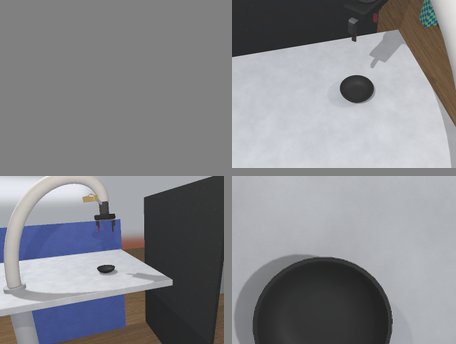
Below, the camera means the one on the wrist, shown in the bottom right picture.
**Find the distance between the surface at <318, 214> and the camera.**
Around 36.4 centimeters.

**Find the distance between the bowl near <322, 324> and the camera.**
Around 37.4 centimeters.

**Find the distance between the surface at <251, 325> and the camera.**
Around 37.1 centimeters.

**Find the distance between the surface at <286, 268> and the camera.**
Around 34.1 centimeters.

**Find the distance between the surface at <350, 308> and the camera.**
Around 37.5 centimeters.

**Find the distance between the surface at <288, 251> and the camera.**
Around 36.5 centimeters.

